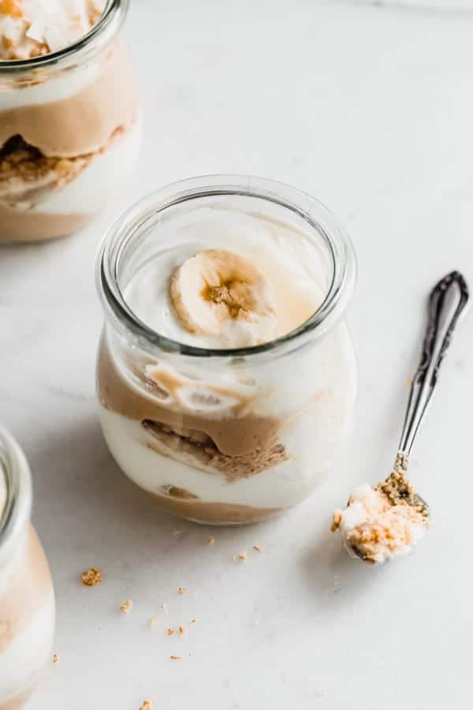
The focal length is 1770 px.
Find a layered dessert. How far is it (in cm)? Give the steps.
Position in the image: (218, 387)
Endpoints: (221, 522), (232, 210)
Size in pixels = sqrt((232 - 221)^2 + (522 - 210)^2) = 312 px
Actual size ≈ 8.3 cm
Distance = focal length * actual size / size in pixels = 1770 * 8.3 / 312 = 47.1 cm
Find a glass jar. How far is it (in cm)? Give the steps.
Position in the image: (225, 394)
Endpoints: (222, 176), (229, 524)
Size in pixels = sqrt((229 - 222)^2 + (524 - 176)^2) = 348 px
Actual size ≈ 9.2 cm
Distance = focal length * actual size / size in pixels = 1770 * 9.2 / 348 = 46.8 cm
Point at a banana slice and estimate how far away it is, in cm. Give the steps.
Position in the image: (224, 299)
Endpoints: (176, 268), (274, 331)
Size in pixels = sqrt((274 - 176)^2 + (331 - 268)^2) = 117 px
Actual size ≈ 3.1 cm
Distance = focal length * actual size / size in pixels = 1770 * 3.1 / 117 = 46.9 cm
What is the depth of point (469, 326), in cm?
55.8
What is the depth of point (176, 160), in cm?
60.8
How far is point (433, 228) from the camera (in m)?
0.59
